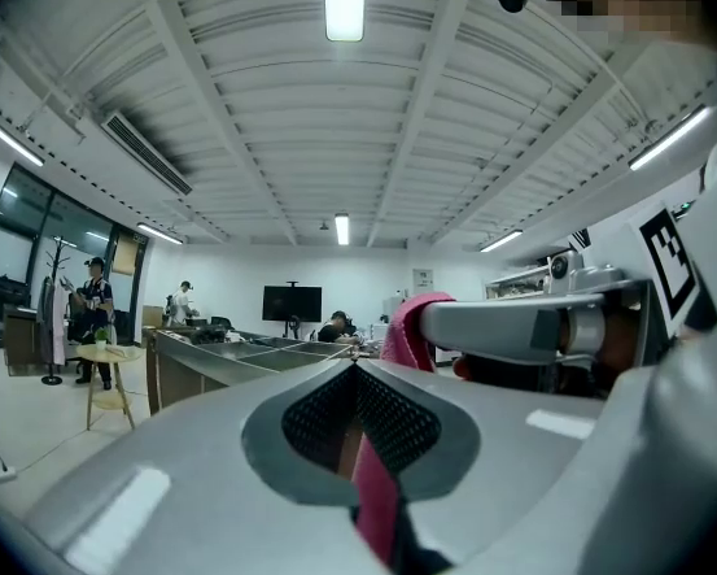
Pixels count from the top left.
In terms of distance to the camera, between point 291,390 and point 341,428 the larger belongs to point 341,428.
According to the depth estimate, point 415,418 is 7.0 centimetres from the camera.
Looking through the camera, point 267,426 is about 5.6 centimetres away.
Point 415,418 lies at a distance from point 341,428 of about 5.1 centimetres.
